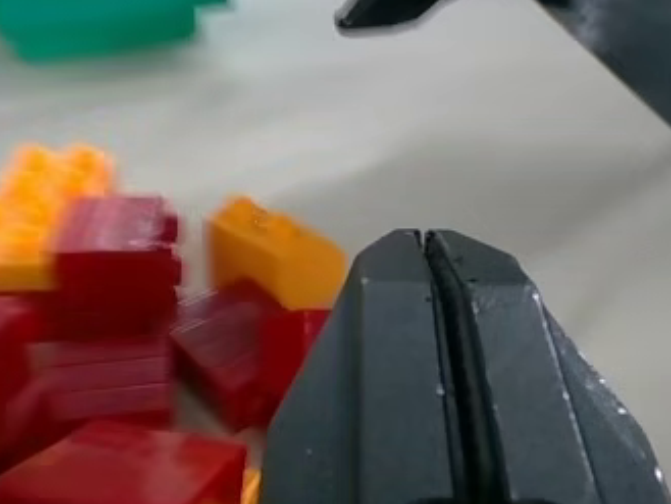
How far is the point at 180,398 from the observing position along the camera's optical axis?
0.716 ft

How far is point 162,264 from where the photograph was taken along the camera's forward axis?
8.78 inches

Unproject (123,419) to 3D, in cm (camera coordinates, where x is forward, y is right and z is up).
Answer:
(19.3, -5.0, -3.9)

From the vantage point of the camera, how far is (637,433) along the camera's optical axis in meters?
0.07

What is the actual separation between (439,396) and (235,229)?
0.602 ft

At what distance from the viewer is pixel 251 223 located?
24.5 cm

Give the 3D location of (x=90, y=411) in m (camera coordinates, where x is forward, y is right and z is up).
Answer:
(0.191, -0.057, -0.037)

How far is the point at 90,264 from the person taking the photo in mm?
220

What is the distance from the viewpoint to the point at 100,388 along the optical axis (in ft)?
0.65

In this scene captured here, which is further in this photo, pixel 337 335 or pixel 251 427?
pixel 251 427

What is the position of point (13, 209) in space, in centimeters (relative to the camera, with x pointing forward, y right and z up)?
(24.3, -9.6, 1.3)

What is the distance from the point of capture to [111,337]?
22.3 centimetres

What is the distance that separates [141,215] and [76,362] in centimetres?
4.9

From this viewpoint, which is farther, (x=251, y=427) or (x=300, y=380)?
(x=251, y=427)

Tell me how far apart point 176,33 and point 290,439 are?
41.4 centimetres

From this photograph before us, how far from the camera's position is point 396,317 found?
0.241 feet

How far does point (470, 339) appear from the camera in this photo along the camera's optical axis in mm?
70

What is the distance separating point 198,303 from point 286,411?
17.0 centimetres

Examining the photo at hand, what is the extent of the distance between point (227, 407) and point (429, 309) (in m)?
0.14

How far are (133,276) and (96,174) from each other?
0.06 metres
